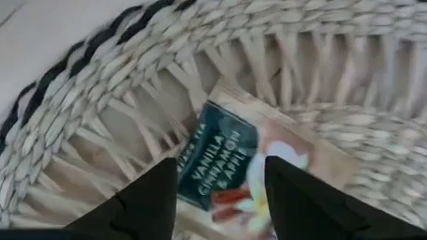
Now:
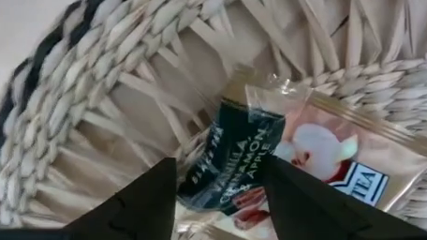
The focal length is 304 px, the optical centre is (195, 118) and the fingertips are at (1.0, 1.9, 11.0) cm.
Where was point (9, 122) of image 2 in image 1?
[12, 133]
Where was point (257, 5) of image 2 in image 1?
[217, 55]
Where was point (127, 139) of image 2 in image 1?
[110, 151]
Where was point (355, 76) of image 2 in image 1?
[287, 112]
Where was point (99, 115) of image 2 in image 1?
[89, 131]
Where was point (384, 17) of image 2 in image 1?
[305, 71]
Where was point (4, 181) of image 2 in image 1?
out of view
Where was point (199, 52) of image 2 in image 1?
[171, 87]
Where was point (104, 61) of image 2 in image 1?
[97, 89]
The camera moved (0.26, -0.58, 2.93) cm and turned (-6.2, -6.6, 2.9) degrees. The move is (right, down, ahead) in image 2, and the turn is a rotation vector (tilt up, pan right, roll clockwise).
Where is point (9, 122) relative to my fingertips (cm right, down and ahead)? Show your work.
In image 1: (12, 133)
Lens distortion: small
Without the rotation = (12, 133) rotated by (6.2, 6.6, -2.9) degrees = (57, 108)
Parallax in x = 57 - 9 = 48 px
Pixels from centre = 57 - 195 = -138 px
Depth = (focal length * move right - pixels from centre * move ahead) / parallax = (304 * 0.26 - (-138) * 2.93) / 48 = (79.04 - (-404.34)) / 48 = 483.38 / 48 = 10.1 cm
Right of the camera = (x - centre x) * depth / focal length = (9 - 195) * 10.1 / 304 = -6.2 cm
Down from the camera = (y - centre y) * depth / focal length = (122 - 118) * 10.1 / 304 = 0.1 cm
Offset = (right, down, depth) - fingertips = (-6.2, 0.1, 10.1) - (1.0, 1.9, 11.0) = (-7.2, -1.8, -0.9) cm
If I closed now, would that point be between the fingertips? no
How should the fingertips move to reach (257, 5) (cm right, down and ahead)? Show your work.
In image 1: (217, 55)
Lens distortion: small
Without the rotation = (217, 55) rotated by (6.2, 6.6, -2.9) degrees = (250, 17)
Parallax in y = 17 - 5 = 12 px
Pixels from centre = 17 - 118 = -101 px
Depth = (focal length * move down - pixels from centre * move ahead) / parallax = (304 * (-0.58) - (-101) * 2.93) / 12 = (-176.32 - (-295.93)) / 12 = 119.61 / 12 = 10.0 cm
Right of the camera = (x - centre x) * depth / focal length = (257 - 195) * 10.0 / 304 = 2.0 cm
Down from the camera = (y - centre y) * depth / focal length = (5 - 118) * 10.0 / 304 = -3.7 cm
Offset = (right, down, depth) - fingertips = (2.0, -3.7, 10.0) - (1.0, 1.9, 11.0) = (1.0, -5.6, -1.0) cm
If I closed now, would that point be between the fingertips? no
